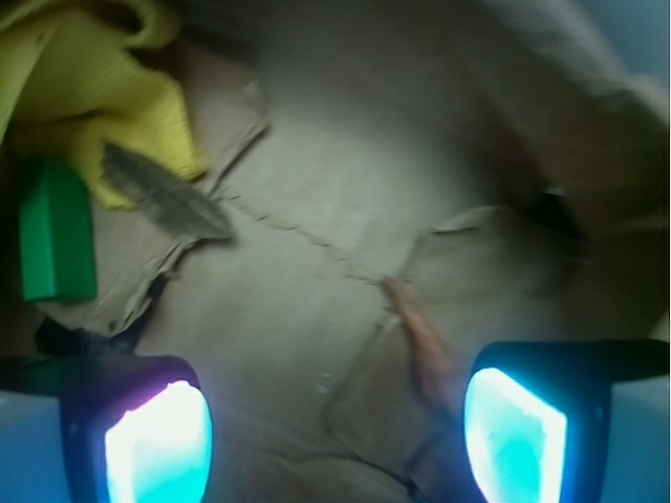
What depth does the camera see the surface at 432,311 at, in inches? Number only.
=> 7
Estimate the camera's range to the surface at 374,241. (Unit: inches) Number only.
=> 7
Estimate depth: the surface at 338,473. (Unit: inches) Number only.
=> 7
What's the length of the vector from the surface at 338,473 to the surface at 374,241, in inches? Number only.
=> 5
